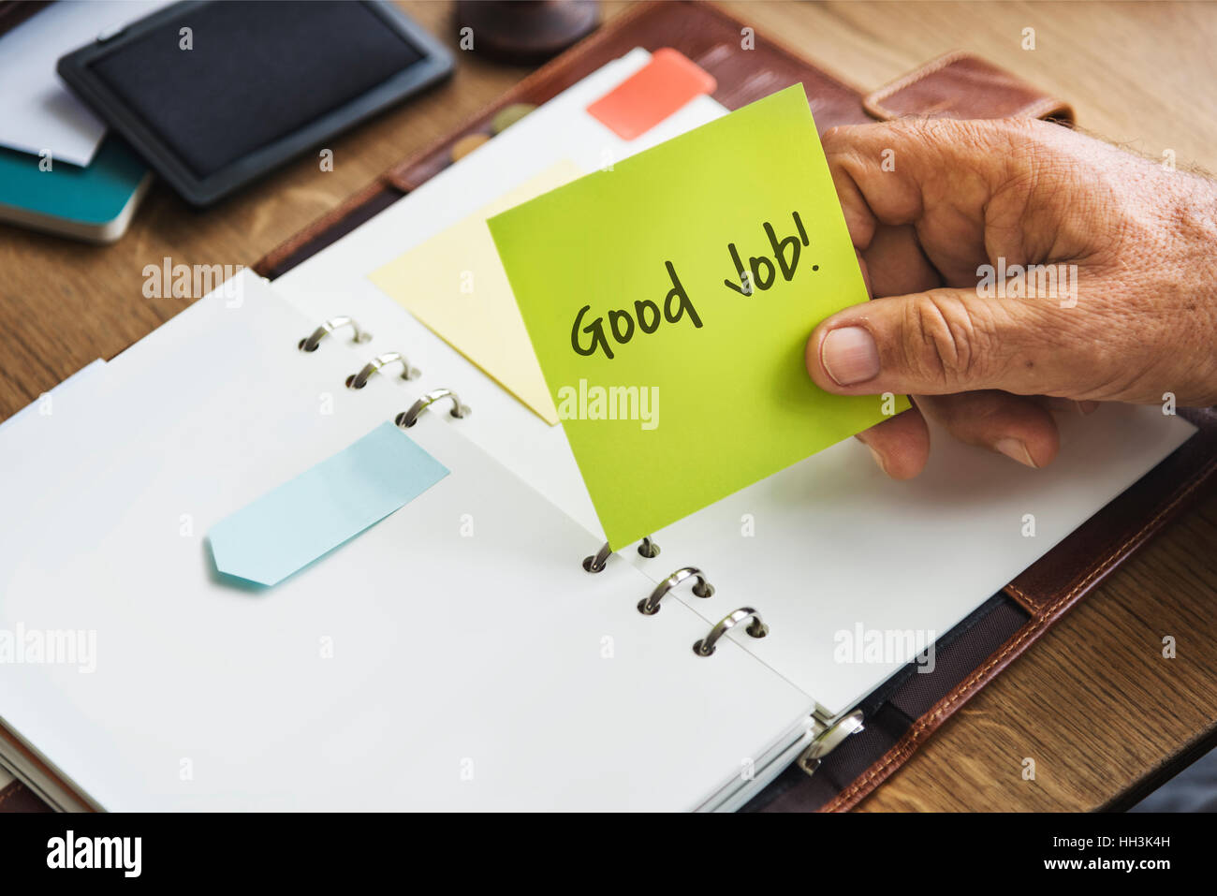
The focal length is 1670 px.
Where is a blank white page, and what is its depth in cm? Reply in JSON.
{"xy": [799, 510], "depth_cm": 43.4}
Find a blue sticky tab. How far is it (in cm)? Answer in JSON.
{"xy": [323, 506], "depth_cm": 41.7}
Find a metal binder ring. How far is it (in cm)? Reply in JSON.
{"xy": [607, 552], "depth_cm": 40.9}
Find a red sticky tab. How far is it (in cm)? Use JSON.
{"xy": [652, 94], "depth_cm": 53.0}
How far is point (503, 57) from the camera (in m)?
0.560
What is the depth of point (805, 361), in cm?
41.3
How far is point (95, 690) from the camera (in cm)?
38.5
